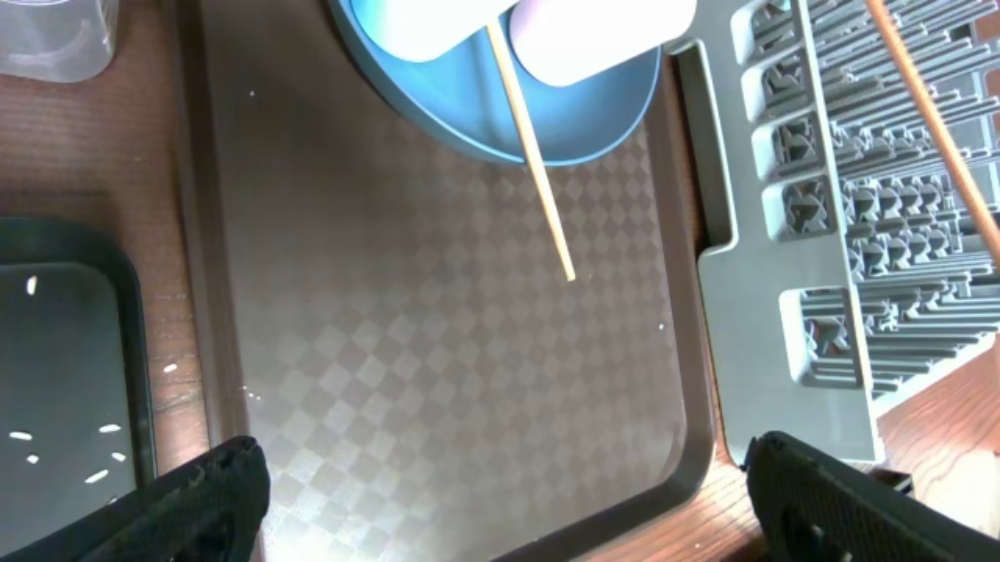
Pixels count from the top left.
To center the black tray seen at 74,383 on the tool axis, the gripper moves 6.2in left and 1.7in down.
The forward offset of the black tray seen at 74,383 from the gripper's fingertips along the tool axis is 3.1in.
